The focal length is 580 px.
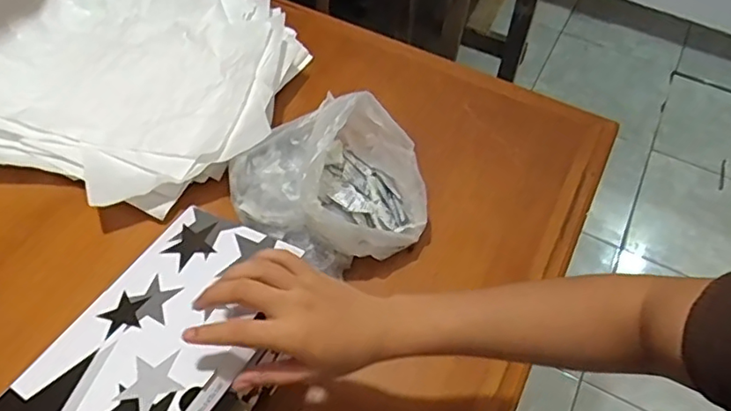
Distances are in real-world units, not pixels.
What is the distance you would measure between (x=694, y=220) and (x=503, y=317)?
4.448 ft

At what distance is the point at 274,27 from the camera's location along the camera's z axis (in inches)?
29.53

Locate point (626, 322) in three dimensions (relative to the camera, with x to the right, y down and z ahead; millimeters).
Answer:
(176, 79, 394)

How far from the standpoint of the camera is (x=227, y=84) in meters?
0.716

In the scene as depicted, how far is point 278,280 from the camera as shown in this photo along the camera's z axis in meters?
0.427

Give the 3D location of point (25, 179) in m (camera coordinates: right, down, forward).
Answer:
(-0.386, -0.029, 0.664)

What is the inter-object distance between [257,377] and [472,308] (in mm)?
164

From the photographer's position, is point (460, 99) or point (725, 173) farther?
point (725, 173)

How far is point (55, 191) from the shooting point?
0.660 metres

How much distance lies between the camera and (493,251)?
661 millimetres

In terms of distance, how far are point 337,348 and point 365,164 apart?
276 millimetres

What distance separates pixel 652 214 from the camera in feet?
5.080

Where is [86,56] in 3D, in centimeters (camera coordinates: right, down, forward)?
(-35.9, -19.1, 75.3)

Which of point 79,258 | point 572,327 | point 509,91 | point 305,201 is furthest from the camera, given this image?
point 509,91

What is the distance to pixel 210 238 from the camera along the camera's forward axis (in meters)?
0.515

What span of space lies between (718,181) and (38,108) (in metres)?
1.629

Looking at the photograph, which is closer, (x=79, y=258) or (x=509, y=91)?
(x=79, y=258)

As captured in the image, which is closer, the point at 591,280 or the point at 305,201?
the point at 591,280

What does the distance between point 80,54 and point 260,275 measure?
0.506m

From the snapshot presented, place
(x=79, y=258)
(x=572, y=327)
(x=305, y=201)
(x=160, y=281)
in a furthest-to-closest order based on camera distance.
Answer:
1. (x=79, y=258)
2. (x=305, y=201)
3. (x=160, y=281)
4. (x=572, y=327)

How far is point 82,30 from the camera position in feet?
2.534

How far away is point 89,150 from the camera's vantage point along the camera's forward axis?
0.673 m

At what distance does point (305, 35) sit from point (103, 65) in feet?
0.883
